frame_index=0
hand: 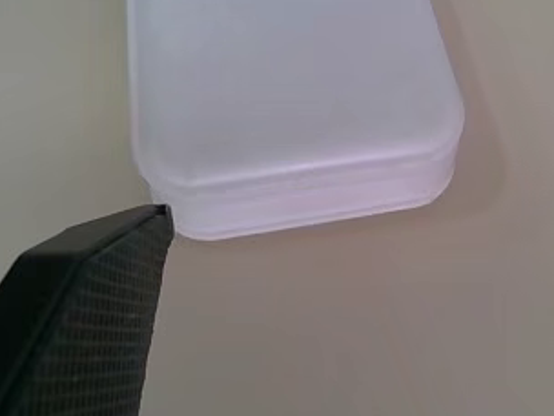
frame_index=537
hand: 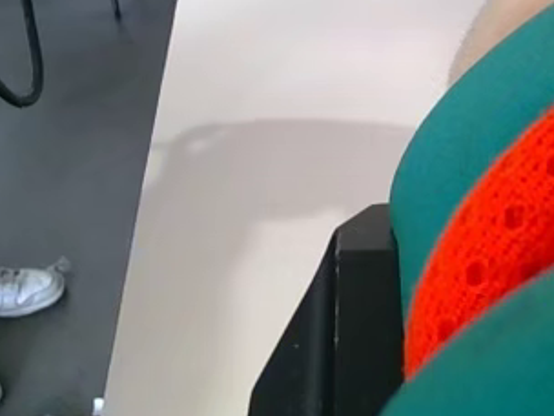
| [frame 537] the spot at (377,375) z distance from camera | 6 cm |
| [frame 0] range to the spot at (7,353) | 7 cm |
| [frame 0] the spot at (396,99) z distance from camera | 16 cm |
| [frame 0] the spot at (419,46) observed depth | 17 cm |
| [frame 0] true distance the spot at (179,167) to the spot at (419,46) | 6 cm |
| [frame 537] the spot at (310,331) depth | 7 cm |
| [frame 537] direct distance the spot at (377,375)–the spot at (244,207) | 33 cm |
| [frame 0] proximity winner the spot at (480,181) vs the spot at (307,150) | The spot at (307,150) |
